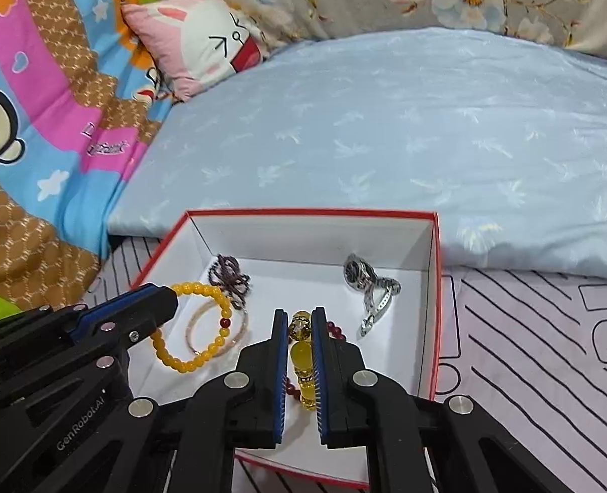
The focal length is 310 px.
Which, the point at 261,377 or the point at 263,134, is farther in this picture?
the point at 263,134

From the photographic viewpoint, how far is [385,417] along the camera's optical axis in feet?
0.209

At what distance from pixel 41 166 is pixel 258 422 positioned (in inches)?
21.96

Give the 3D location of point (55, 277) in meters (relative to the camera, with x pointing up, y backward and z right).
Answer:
(-0.047, -0.351, -0.369)

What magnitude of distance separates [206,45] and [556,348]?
91.0cm

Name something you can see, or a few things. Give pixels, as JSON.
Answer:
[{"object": "yellow bracelet", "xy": [304, 360]}]

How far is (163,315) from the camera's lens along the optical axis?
0.142 meters

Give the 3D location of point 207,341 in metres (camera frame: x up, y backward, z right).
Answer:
(-0.082, -0.251, -0.083)

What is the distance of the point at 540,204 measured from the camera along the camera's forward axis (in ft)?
0.738

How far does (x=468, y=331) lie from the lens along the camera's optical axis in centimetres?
20.3

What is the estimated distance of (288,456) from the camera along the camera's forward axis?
6.70 inches

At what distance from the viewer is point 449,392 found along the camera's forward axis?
17.7 centimetres

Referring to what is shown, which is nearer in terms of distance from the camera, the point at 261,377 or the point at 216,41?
the point at 261,377

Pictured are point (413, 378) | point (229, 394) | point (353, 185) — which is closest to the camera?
point (229, 394)

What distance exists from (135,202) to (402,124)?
0.375m

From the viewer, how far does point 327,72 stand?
1.959 feet

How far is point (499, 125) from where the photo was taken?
33.1 centimetres

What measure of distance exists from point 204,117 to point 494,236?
0.539 meters
